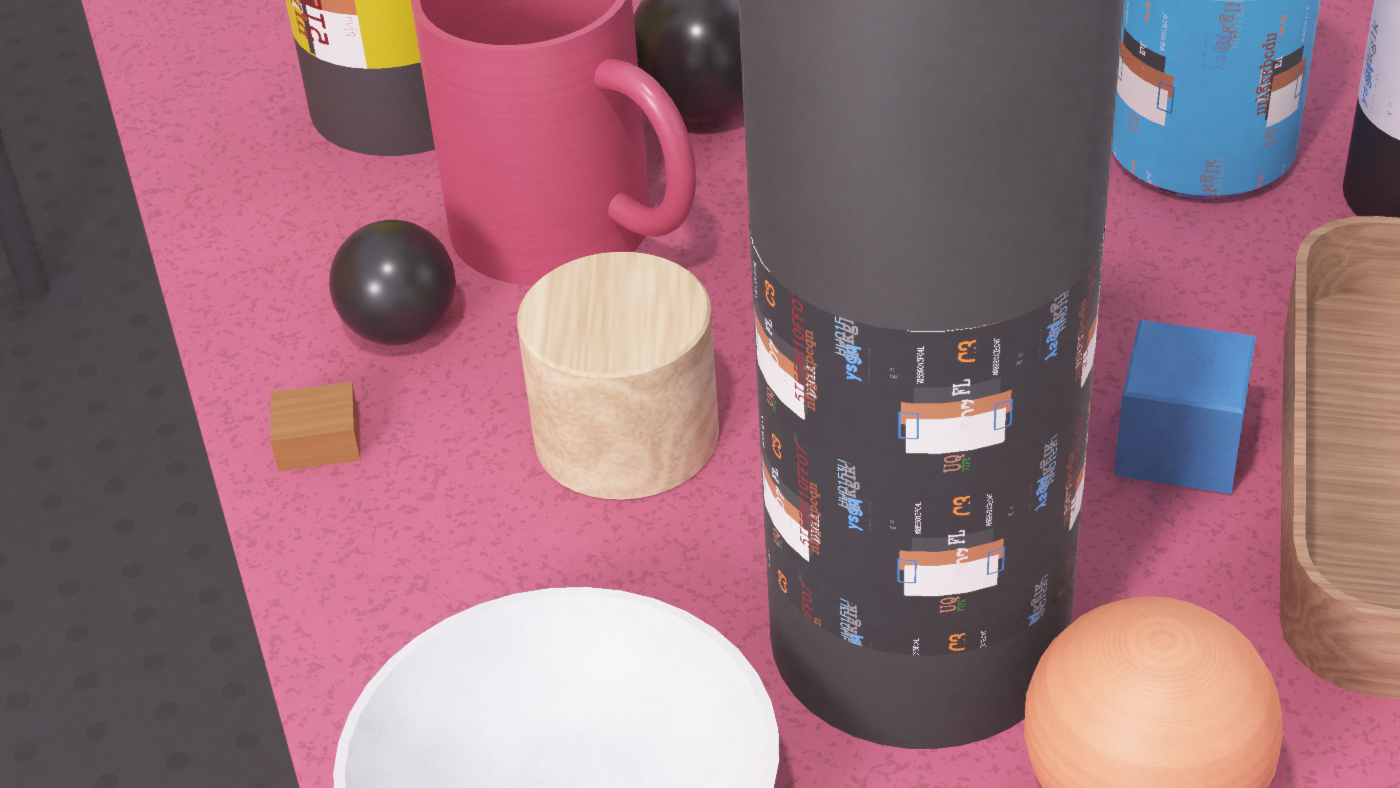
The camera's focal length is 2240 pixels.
**depth of the block near <314, 426>
(Unit: inches)**
28

**is the ball near <1152, 702> nearer to camera compared to the mug near <546, 132>
Reply YES or NO.**
YES.

**How much is the distance from the spot at <867, 721> to the ball near <1152, 702> (inches)?**
4

**The spot at <698, 786>: less than 46 inches from camera? Reply YES or NO.**
YES.

**Identify the one closer to the camera: the spot at <867, 721> or the spot at <1169, 1>.**
spot at <867, 721>

